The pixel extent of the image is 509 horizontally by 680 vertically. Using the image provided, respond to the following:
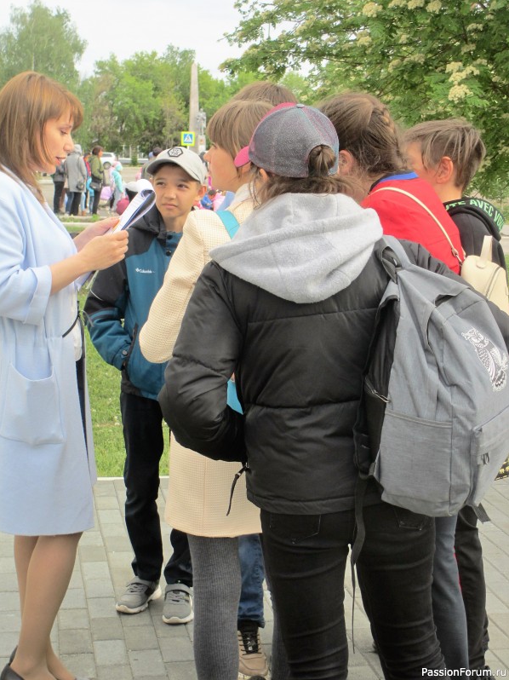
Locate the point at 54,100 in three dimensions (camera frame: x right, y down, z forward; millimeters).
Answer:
(-670, -800, 2902)

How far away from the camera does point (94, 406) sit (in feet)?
23.6

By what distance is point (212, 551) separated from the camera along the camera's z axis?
2744 mm

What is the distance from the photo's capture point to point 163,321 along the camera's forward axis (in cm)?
258

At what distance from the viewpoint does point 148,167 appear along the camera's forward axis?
354 centimetres

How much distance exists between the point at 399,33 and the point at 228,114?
24.2 feet

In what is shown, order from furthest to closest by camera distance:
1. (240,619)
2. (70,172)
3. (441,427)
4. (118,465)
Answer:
(70,172) > (118,465) > (240,619) > (441,427)

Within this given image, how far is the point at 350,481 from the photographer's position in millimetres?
2180

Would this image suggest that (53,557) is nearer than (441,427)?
No

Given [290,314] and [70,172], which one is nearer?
[290,314]

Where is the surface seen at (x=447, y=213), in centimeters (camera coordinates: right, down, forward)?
(65, -43, 293)

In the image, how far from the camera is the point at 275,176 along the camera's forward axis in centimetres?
224

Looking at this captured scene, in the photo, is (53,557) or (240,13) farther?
(240,13)

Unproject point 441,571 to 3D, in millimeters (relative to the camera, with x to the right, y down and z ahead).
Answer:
(613, 758, 2852)

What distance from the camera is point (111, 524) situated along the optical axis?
4645mm

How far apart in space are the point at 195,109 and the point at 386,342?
1537 inches

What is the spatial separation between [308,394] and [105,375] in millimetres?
6300

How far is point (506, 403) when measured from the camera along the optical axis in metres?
2.15

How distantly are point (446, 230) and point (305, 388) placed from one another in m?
0.94

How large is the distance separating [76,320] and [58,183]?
76.6ft

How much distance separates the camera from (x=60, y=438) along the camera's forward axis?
2906mm

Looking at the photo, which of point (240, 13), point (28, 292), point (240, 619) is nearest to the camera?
point (28, 292)

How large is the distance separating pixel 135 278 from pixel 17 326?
2.38 ft
